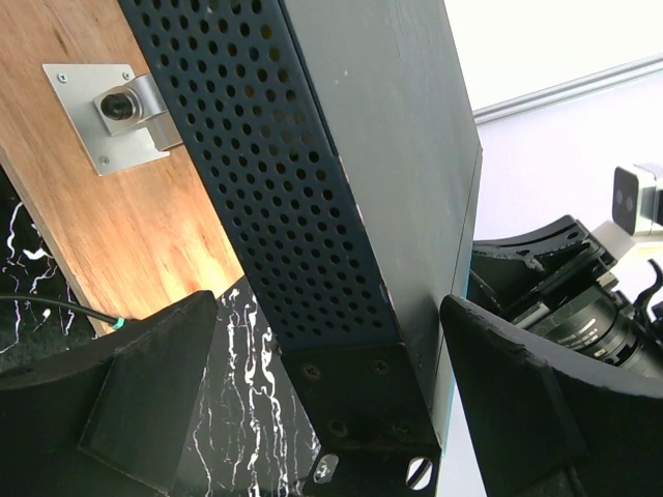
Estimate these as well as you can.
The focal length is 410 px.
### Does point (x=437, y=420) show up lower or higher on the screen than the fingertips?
lower

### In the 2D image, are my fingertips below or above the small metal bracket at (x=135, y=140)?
below

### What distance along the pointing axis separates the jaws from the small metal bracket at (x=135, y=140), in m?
0.271

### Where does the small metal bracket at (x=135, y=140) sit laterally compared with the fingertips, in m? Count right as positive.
-0.203

